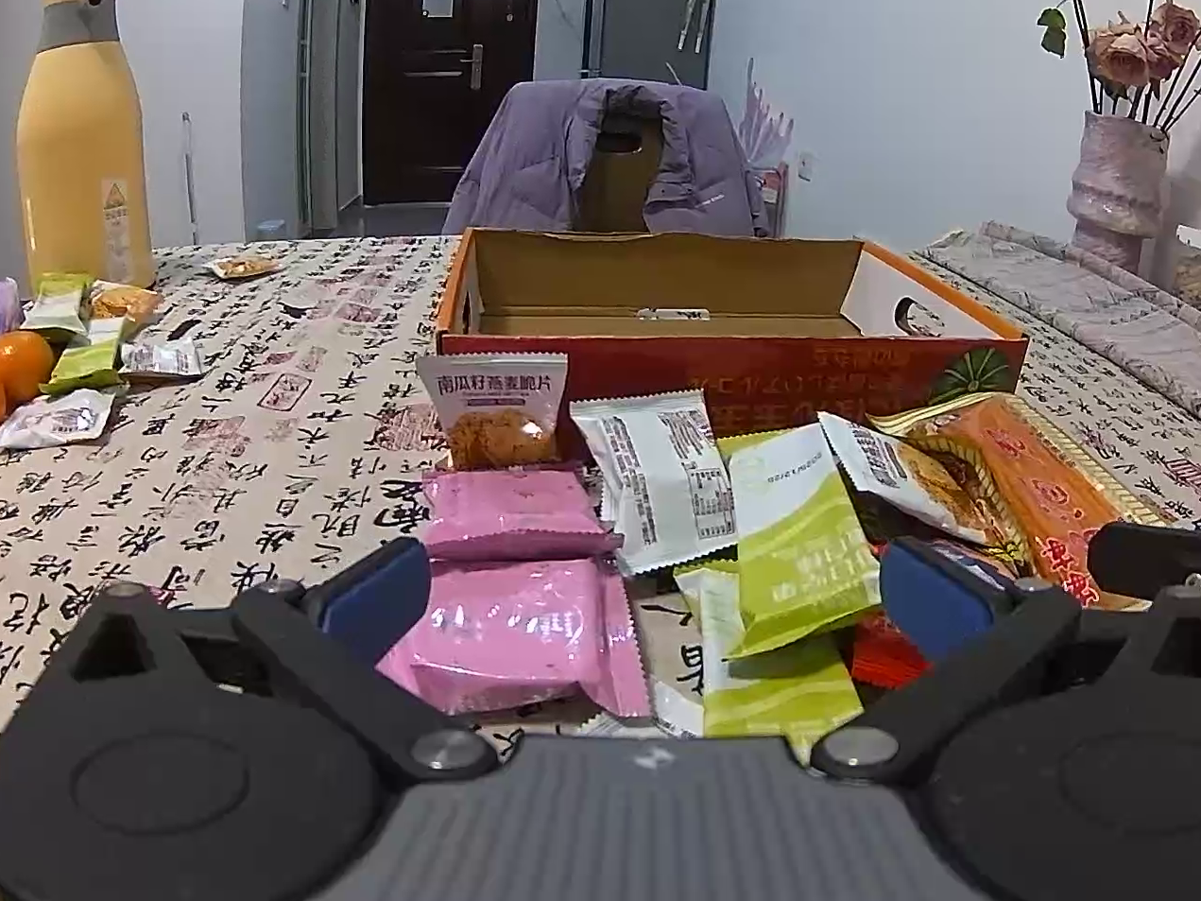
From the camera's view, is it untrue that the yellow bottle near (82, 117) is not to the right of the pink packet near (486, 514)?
no

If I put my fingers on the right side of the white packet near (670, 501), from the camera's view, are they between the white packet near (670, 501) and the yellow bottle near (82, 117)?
no

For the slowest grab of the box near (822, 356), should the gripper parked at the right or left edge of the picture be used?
left

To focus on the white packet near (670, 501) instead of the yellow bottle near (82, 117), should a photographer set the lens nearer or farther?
nearer

